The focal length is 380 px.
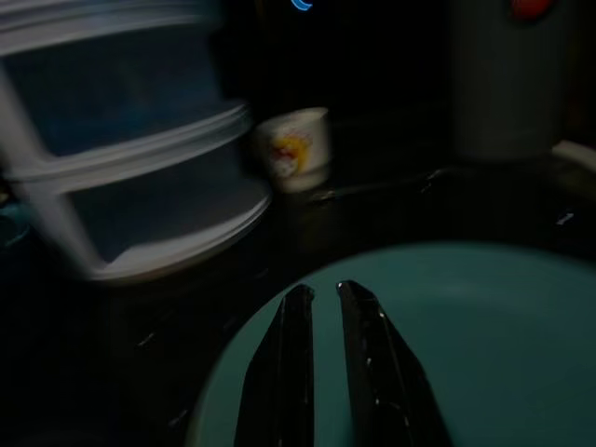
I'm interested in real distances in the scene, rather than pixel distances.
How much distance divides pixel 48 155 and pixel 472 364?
0.33 m

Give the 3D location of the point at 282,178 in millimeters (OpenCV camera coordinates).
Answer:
(-20, -55, 461)

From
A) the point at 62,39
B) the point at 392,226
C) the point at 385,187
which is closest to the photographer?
the point at 62,39

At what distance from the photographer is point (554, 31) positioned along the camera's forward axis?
356mm

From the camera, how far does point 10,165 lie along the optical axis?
30.9 cm

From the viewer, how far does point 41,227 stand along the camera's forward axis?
13.23 inches

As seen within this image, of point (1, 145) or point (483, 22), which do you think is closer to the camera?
point (1, 145)

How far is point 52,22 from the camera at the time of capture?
0.25 m

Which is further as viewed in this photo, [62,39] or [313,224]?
[313,224]

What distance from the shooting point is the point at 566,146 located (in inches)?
16.65

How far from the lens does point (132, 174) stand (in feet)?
0.98

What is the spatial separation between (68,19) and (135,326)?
8.74 inches

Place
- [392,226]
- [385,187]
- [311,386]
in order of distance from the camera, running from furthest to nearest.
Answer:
[385,187] > [392,226] > [311,386]

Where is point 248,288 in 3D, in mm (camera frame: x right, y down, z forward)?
(-41, 52, 299)

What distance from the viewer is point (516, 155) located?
0.41m

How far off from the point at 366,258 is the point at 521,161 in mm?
274

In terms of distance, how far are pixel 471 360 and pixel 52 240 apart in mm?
346

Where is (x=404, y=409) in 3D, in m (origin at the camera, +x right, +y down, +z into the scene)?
(0.018, 0.032, 0.064)

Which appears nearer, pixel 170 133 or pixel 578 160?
pixel 170 133

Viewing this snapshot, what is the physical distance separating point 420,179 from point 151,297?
299 millimetres

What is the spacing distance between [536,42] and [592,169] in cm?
13.7

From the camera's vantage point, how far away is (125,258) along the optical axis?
1.148 ft

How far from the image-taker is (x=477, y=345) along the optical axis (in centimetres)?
19.4
